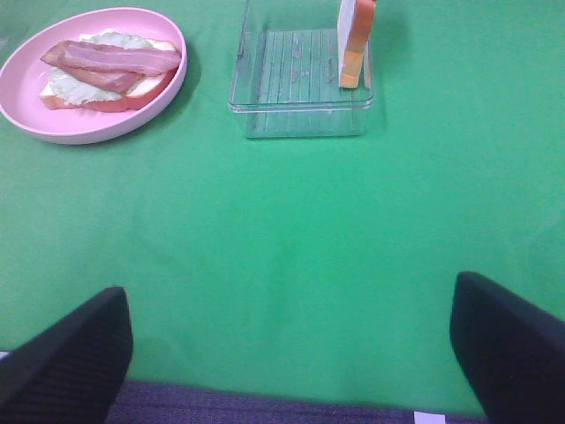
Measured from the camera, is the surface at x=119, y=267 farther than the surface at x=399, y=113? nope
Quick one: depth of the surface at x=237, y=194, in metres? The surface at x=237, y=194 sits about 0.396 metres away.
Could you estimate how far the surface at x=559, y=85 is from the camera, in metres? Approximately 0.433 metres.
